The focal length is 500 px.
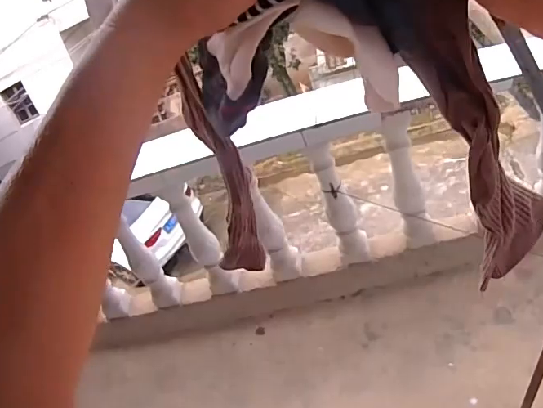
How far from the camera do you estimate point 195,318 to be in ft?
6.343

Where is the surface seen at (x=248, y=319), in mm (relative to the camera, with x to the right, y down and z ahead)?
(-101, 449, 1946)

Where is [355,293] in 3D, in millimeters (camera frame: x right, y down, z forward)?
(316, 341, 1887)

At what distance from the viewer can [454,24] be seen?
0.777ft

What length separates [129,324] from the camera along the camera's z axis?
2.004 meters

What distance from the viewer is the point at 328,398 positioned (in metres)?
1.599

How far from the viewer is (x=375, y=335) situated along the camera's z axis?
69.03 inches

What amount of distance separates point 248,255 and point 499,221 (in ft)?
0.682

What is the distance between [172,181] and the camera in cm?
175.1

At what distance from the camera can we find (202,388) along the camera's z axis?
1.780m

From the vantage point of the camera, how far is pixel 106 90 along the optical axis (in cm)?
21.0

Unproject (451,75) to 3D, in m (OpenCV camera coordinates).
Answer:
(0.098, -0.073, 0.262)

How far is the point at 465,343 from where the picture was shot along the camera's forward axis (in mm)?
1552
